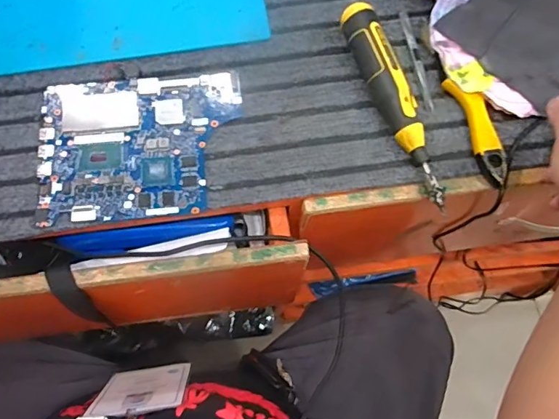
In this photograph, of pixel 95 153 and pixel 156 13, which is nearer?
pixel 95 153

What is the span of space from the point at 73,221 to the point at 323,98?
281 mm

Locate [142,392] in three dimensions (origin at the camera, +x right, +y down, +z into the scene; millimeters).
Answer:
(-140, 187, 450)

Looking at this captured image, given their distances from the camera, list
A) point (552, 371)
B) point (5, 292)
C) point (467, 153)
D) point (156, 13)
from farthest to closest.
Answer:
point (156, 13) > point (467, 153) > point (5, 292) > point (552, 371)

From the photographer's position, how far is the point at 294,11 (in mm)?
546

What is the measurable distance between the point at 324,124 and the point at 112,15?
10.68 inches

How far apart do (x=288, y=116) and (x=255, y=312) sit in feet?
1.80

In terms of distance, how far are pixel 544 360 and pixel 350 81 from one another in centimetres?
31.6

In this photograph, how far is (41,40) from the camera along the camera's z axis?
51.7 centimetres

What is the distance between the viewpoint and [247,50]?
519 millimetres

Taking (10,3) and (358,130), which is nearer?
(358,130)

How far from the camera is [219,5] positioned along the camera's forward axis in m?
0.54

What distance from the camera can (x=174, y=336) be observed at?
100.7 centimetres

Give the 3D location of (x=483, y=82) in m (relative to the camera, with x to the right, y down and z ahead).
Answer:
(0.200, -0.123, 0.488)

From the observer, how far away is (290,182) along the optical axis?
0.46m

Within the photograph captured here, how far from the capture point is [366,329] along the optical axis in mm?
580

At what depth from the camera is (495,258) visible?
84.2 centimetres

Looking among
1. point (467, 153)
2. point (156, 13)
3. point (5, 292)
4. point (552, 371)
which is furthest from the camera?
point (156, 13)

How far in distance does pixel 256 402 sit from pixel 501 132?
1.206ft

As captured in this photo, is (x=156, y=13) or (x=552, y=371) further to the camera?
(x=156, y=13)

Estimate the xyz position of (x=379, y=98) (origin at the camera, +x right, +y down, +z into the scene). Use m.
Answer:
(0.097, -0.108, 0.481)

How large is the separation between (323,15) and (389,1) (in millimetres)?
75

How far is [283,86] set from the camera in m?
0.50
